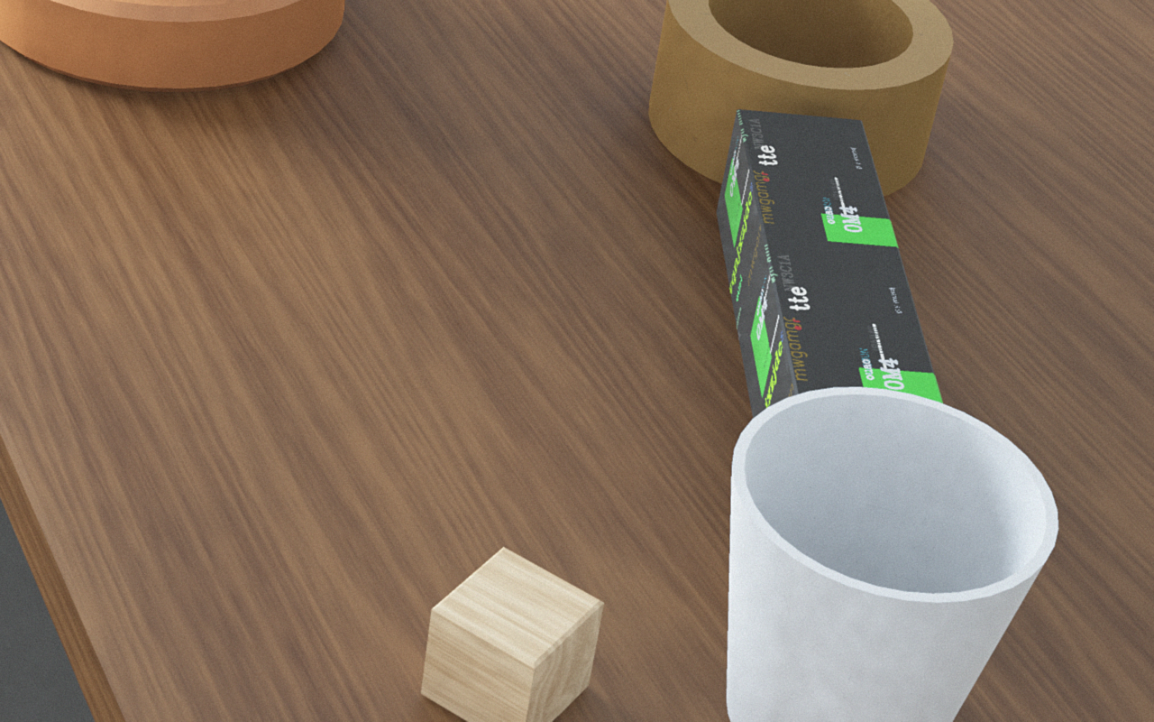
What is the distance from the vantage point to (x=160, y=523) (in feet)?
2.10

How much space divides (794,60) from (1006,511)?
33.9cm

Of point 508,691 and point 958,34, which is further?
point 958,34

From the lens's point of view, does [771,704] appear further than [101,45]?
No

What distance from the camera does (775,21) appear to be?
2.878 ft

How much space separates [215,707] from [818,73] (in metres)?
0.34

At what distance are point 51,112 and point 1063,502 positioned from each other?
37.3 centimetres

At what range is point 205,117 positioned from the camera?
0.81 m

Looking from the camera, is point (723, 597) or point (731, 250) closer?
point (723, 597)

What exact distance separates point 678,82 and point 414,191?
106mm

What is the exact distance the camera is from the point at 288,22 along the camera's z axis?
2.717 ft

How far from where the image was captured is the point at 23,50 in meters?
0.82

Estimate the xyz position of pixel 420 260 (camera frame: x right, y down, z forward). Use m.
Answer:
(-0.052, -0.034, 0.760)

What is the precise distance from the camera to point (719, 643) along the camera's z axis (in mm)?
630

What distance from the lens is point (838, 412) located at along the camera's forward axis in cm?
59.8

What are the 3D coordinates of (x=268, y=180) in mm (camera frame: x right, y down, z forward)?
(-106, -62, 786)

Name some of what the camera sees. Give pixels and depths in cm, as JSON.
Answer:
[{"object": "block", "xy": [510, 643], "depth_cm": 57.3}]

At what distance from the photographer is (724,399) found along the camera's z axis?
2.364 ft
